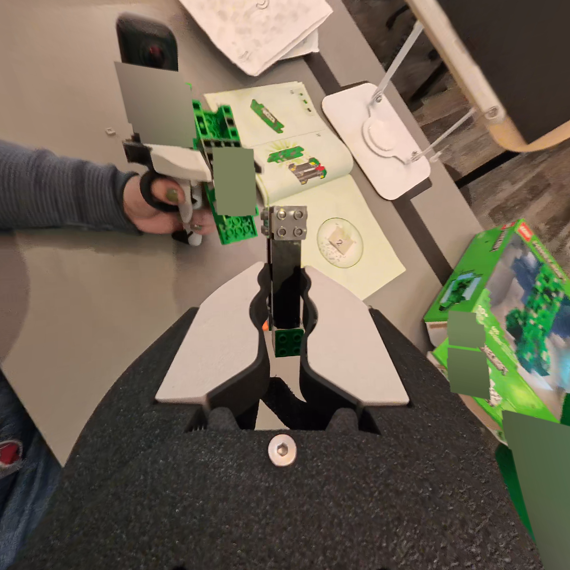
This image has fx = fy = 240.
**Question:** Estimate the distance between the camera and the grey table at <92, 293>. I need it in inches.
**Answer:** 10.4 in

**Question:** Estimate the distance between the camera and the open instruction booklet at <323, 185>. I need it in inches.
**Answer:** 15.7 in

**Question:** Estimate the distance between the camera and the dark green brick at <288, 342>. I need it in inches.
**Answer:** 5.3 in

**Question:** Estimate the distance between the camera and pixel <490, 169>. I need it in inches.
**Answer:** 49.1 in

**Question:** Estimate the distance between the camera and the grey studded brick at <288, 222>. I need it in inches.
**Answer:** 4.9 in

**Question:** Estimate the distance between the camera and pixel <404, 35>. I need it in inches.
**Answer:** 69.2 in

